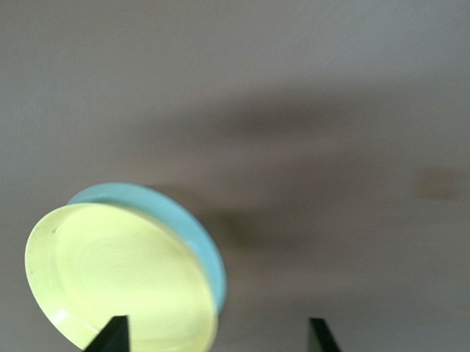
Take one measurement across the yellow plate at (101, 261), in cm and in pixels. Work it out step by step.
Actual span ≈ 17.7 cm
Edges: (27, 241), (215, 328)
Span in the image = √((215 − 27)² + (328 − 241)²) = 207 px
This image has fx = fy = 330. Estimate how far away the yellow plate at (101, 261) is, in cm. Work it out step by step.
Depth = focal length × actual span / span in the image = 330 × 17.7 / 207 = 28.2 cm
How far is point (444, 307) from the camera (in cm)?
27.0
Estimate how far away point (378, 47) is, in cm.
20.9
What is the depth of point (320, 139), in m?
0.241
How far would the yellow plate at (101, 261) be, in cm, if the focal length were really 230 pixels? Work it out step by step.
Depth = focal length × actual span / span in the image = 230 × 17.7 / 207 = 19.7 cm
